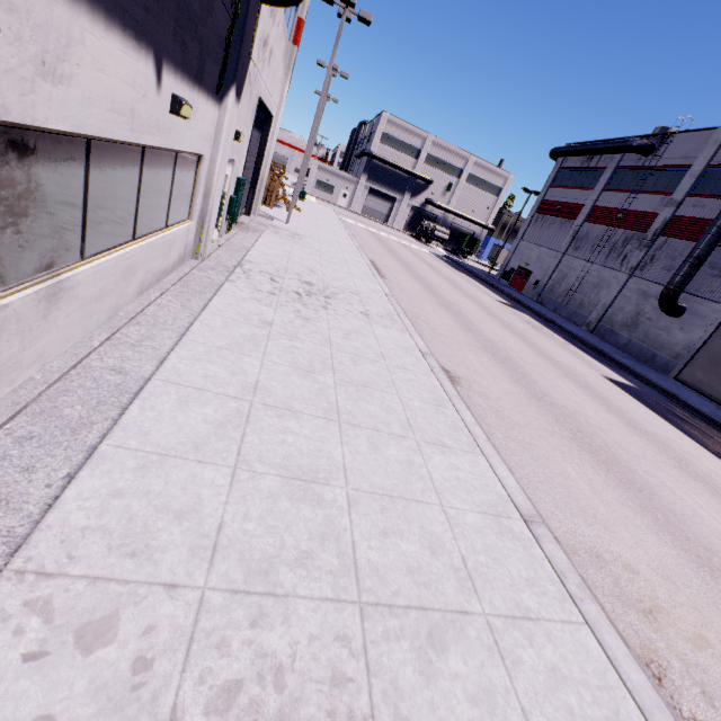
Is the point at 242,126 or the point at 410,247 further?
the point at 410,247

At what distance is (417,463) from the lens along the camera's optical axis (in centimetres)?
502

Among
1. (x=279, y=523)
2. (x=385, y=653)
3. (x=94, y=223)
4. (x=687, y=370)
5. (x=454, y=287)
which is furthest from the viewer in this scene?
(x=454, y=287)

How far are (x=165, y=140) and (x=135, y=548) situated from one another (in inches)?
230

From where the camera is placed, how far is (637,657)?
3.79 m

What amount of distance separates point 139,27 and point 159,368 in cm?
397

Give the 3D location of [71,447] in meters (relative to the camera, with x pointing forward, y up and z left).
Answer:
(3.46, -0.84, 2.77)

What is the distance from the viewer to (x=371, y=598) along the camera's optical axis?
3086 mm

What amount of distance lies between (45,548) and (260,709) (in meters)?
1.83

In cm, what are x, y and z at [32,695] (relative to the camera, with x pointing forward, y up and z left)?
(193, -180, 176)

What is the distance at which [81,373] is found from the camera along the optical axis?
14.4 ft

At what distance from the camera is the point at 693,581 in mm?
5422

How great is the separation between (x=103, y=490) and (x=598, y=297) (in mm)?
34192

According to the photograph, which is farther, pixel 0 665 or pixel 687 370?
pixel 687 370

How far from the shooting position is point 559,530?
5328mm

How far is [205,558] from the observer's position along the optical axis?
288cm

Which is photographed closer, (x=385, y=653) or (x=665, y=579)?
(x=385, y=653)

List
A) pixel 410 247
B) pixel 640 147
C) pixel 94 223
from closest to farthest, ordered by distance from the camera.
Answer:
pixel 94 223
pixel 640 147
pixel 410 247

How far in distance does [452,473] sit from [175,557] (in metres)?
3.59

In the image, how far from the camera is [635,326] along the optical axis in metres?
25.5

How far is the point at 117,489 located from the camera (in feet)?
10.2

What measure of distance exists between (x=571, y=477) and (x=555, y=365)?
9212mm

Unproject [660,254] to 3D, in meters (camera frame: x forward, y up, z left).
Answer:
(25.20, 7.44, -20.99)
